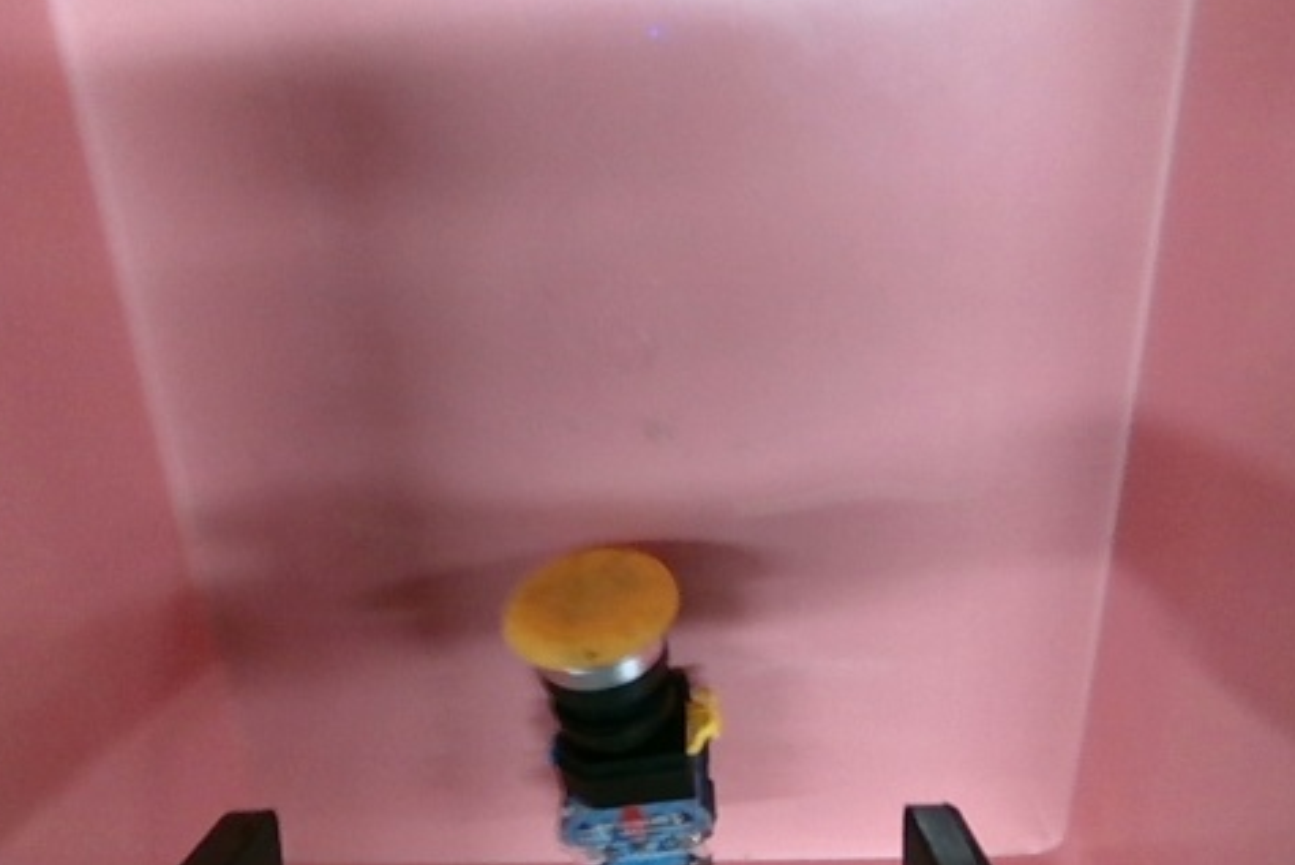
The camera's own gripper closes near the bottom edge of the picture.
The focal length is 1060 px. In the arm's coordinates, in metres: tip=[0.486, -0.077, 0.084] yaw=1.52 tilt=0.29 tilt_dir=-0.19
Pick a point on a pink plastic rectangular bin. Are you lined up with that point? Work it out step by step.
Pink plastic rectangular bin: at (950, 211)
Spot straight below the gripper: (623, 586)
Gap right in the image ~ 0.067 m
Gap up in the image ~ 0.078 m
Image right, in the arm's axes = (cos(yaw), sin(yaw)) = (cos(1.52), sin(1.52)) = (0.051, 0.999)
Image up, in the arm's axes = (-sin(yaw), cos(yaw)) = (-0.999, 0.051)
Move = gap right * image right + gap up * image up = 0.067 * (0.051, 0.999) + 0.078 * (-0.999, 0.051) = (-0.075, 0.071) m
Target = tip + move = (0.486, -0.077) + (-0.075, 0.071) = (0.411, -0.006) m
Distance to move = sqrt((-0.075)**2 + 0.071**2) = 0.103 m
Lined up (within 0.02 m)? 0.103 >= 0.02, so no
